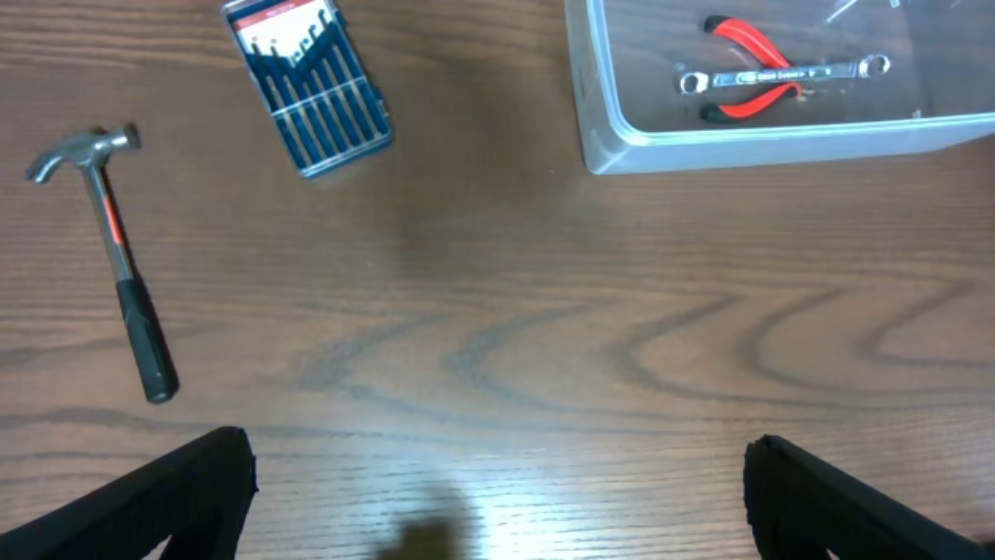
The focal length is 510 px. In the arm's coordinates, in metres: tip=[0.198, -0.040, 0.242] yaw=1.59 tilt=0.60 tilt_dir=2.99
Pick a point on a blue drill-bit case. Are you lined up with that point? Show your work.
Blue drill-bit case: pixel (327, 106)
Where the gripper would land if it went straight down: (457, 378)
Gap right in the image ≈ -0.094 m
Gap up in the image ≈ 0.183 m
Image right, in the arm's axes = (cos(yaw), sin(yaw)) = (cos(1.59), sin(1.59)) = (-0.019, 1.000)
Image up, in the arm's axes = (-sin(yaw), cos(yaw)) = (-1.000, -0.019)
Move = gap right · image right + gap up · image up = -0.094 · (-0.019, 1.000) + 0.183 · (-1.000, -0.019) = (-0.181, -0.097) m
New position = tip + move = (0.198, -0.040) + (-0.181, -0.097) = (0.017, -0.137) m
Length of the move = √((-0.181)² + (-0.097)²) = 0.205 m
Lined up (within 0.02 m)? 0.205 ≥ 0.02, so no
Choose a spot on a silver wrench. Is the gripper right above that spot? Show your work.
Silver wrench: pixel (695, 83)
Where the gripper would land if it went straight down: (457, 378)
Gap right in the image ≈ 0.176 m
Gap up in the image ≈ 0.221 m
Image right, in the arm's axes = (cos(yaw), sin(yaw)) = (cos(1.59), sin(1.59)) = (-0.019, 1.000)
Image up, in the arm's axes = (-sin(yaw), cos(yaw)) = (-1.000, -0.019)
Move = gap right · image right + gap up · image up = 0.176 · (-0.019, 1.000) + 0.221 · (-1.000, -0.019) = (-0.224, 0.172) m
New position = tip + move = (0.198, -0.040) + (-0.224, 0.172) = (-0.026, 0.132) m
Length of the move = √((-0.224)² + 0.172²) = 0.282 m
Lined up (within 0.02 m)? 0.282 ≥ 0.02, so no
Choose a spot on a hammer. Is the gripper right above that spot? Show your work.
Hammer: pixel (87, 148)
Where the gripper would land if it went straight down: (457, 378)
Gap right in the image ≈ -0.245 m
Gap up in the image ≈ 0.148 m
Image right, in the arm's axes = (cos(yaw), sin(yaw)) = (cos(1.59), sin(1.59)) = (-0.019, 1.000)
Image up, in the arm's axes = (-sin(yaw), cos(yaw)) = (-1.000, -0.019)
Move = gap right · image right + gap up · image up = -0.245 · (-0.019, 1.000) + 0.148 · (-1.000, -0.019) = (-0.143, -0.248) m
New position = tip + move = (0.198, -0.040) + (-0.143, -0.248) = (0.055, -0.288) m
Length of the move = √((-0.143)² + (-0.248)²) = 0.286 m
Lined up (within 0.02 m)? 0.286 ≥ 0.02, so no
